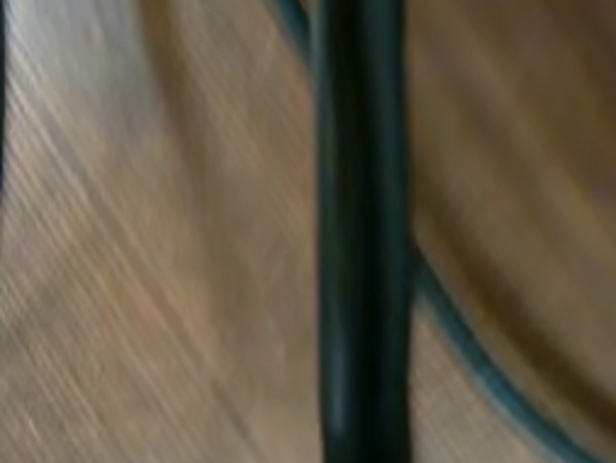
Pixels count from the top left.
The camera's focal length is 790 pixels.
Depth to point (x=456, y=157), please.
Roughly 5.7 in.
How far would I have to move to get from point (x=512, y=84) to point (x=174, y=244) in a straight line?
Roughly 2.8 in.
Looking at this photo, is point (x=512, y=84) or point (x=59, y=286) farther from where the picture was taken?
Point (x=59, y=286).
